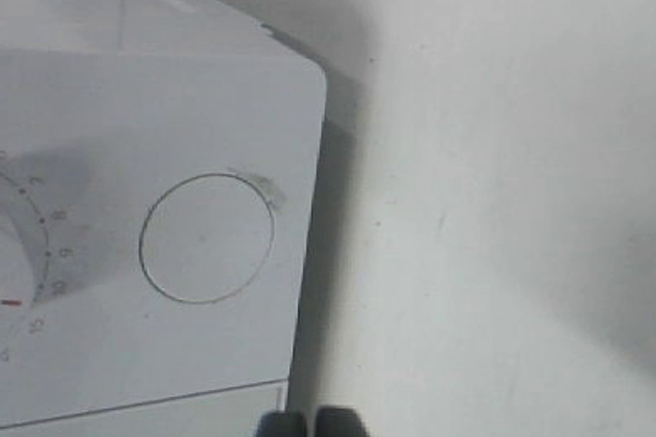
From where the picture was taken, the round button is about 20.8 cm away.
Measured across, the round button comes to 3.4 cm.
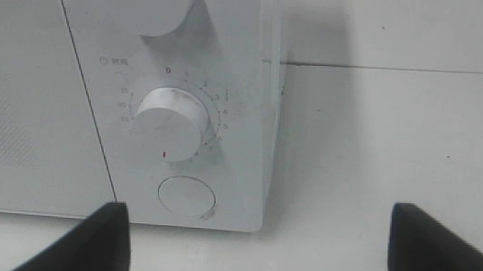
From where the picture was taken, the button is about 28.3 cm away.
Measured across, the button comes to 3.5 cm.
